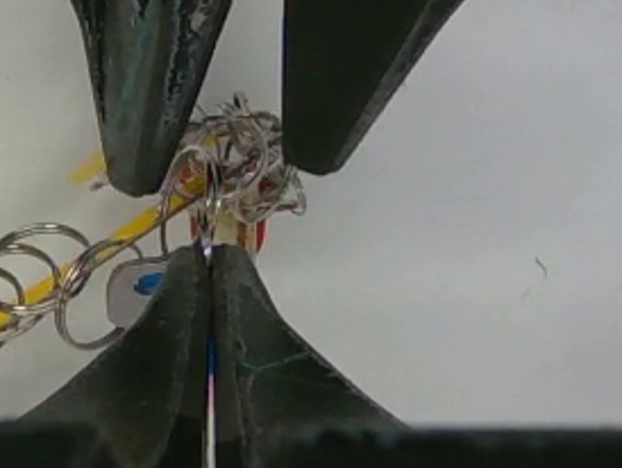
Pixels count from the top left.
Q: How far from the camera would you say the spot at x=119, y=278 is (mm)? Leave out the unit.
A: 279
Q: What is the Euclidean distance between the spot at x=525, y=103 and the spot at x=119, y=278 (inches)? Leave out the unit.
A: 6.6
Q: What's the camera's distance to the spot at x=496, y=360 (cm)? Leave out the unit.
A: 34.6
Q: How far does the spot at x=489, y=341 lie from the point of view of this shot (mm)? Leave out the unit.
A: 344
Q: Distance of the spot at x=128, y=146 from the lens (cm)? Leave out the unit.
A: 13.4
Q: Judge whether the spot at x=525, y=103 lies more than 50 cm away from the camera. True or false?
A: false
